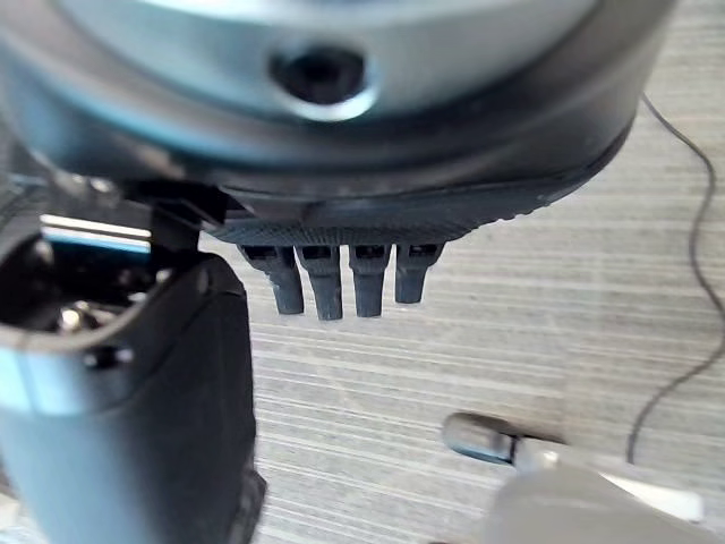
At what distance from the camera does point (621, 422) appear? Maybe 53.4 cm.
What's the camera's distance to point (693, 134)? Maybe 54.7 cm.
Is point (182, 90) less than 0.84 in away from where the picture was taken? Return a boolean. False
